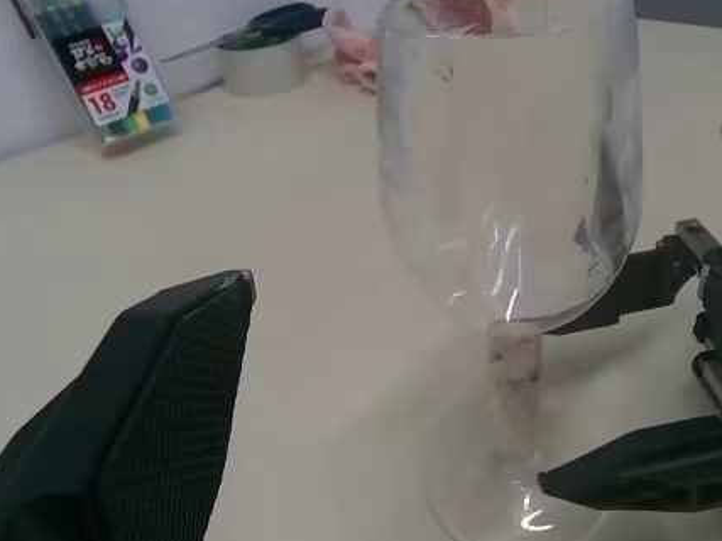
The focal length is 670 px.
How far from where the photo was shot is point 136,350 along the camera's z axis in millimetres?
74

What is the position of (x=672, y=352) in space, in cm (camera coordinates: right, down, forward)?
(13.1, 3.5, 27.2)

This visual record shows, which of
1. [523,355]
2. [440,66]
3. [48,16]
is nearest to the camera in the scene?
[440,66]

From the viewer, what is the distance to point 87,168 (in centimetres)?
53.4

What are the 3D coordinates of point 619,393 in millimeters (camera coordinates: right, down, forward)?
(104, 49, 261)

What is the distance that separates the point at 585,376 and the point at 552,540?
7.4 cm

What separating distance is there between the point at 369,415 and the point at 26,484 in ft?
0.725

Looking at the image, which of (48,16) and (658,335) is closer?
(658,335)

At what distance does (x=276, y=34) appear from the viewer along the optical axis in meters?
0.634

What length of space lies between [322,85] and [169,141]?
0.158 meters

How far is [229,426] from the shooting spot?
9.3cm

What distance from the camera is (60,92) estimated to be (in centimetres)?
58.0

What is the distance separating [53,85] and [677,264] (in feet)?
1.723

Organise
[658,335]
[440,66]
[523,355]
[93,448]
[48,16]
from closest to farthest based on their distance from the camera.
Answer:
[93,448] < [440,66] < [523,355] < [658,335] < [48,16]

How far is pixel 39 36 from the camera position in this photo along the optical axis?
51.2 centimetres

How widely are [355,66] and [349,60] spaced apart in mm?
21

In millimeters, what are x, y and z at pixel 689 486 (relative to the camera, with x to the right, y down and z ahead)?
(87, 57, 172)

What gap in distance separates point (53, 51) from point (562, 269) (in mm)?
478

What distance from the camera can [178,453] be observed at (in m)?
0.076

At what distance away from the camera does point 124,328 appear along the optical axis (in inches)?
3.10

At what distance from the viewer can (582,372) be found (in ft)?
0.894

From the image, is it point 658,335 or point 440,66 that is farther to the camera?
point 658,335

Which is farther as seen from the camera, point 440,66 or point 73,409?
point 440,66
